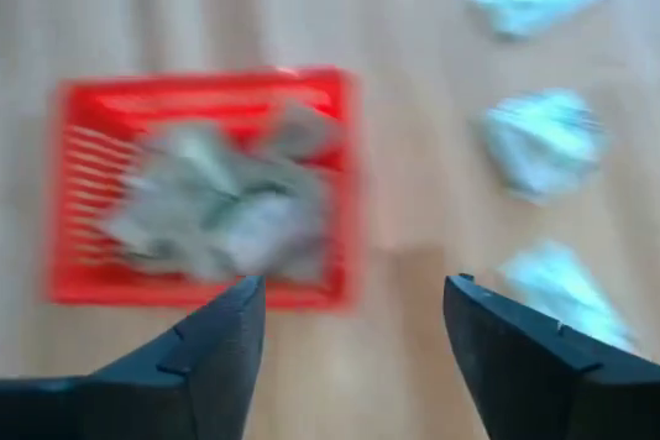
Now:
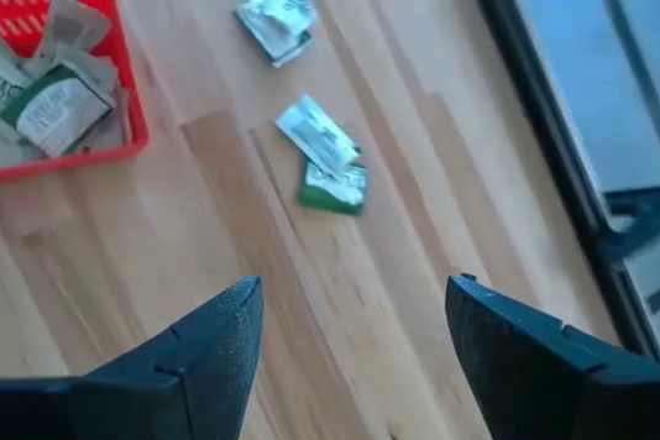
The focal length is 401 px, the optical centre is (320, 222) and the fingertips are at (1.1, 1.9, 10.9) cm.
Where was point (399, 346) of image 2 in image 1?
out of view
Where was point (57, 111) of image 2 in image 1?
[262, 230]
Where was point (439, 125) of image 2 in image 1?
out of view
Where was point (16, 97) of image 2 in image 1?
[229, 207]
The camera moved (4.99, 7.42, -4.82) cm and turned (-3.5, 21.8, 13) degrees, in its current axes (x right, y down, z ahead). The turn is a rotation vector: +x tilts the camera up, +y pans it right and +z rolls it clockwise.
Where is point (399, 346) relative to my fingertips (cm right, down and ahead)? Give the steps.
In image 1: out of view, so can't triangulate
Estimated depth ~ 31.6 cm
Right of the camera = (x - centre x) * depth / focal length = (399 - 320) * 31.6 / 401 = 6.2 cm
Down from the camera = (y - centre y) * depth / focal length = (346 - 222) * 31.6 / 401 = 9.8 cm
Offset = (right, down, depth) - fingertips = (6.2, 9.8, 31.6) - (1.1, 1.9, 10.9) = (5.1, 7.9, 20.7) cm
Between the fingers? no
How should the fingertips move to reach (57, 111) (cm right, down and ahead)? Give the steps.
In image 1: (262, 230)
Lens distortion: small
Without the rotation = (262, 230) rotated by (3.5, -21.8, -13) degrees = (91, 239)
Disparity in y = 239 - 111 = 128 px
Pixels from centre = 239 - 222 = 17 px
Depth = (focal length * move down - pixels from centre * move ahead) / disparity = (401 * 7.42 - 17 * (-4.82)) / 128 = (2975.42 - (-81.94)) / 128 = 3057.36 / 128 = 23.9 cm
Right of the camera ~ -15.9 cm
Down from the camera ~ -6.7 cm
Offset = (right, down, depth) - fingertips = (-15.9, -6.7, 23.9) - (1.1, 1.9, 10.9) = (-17.0, -8.6, 13.0) cm
Between the fingers? no
